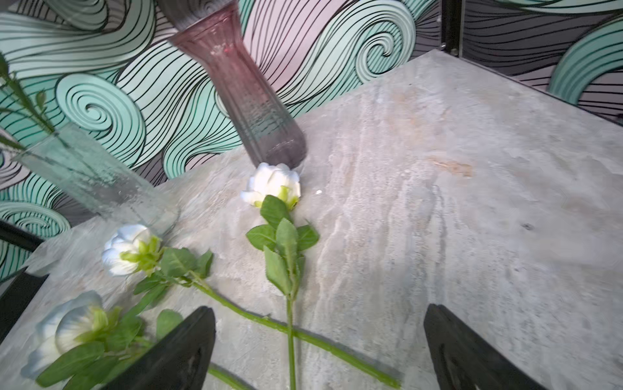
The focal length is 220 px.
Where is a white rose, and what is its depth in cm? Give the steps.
Location: (273, 180)
Opposite edges: (247, 184), (300, 187)
Size in the image = sqrt((300 - 247)^2 + (187 - 184)^2) = 53 px
Physical size ≈ 7.2 cm
Depth = focal length * physical size / size in the image = 220 * 7.2 / 53 = 29.9 cm
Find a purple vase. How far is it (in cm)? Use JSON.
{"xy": [211, 41], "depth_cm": 25.3}
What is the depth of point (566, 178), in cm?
21.2
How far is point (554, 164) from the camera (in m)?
0.224
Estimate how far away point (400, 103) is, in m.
0.382
